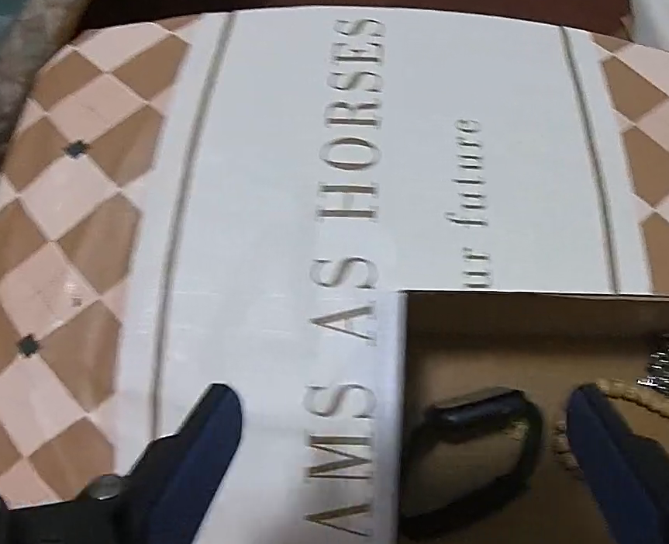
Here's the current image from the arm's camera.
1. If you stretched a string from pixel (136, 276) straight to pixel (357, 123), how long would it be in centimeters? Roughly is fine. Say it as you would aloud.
fourteen centimetres
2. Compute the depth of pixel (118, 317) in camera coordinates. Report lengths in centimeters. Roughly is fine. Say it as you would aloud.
twenty-two centimetres
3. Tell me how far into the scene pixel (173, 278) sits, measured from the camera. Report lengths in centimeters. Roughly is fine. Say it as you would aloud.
twenty-three centimetres
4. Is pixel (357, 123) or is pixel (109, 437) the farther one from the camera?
pixel (357, 123)
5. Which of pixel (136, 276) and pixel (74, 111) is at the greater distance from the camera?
pixel (74, 111)
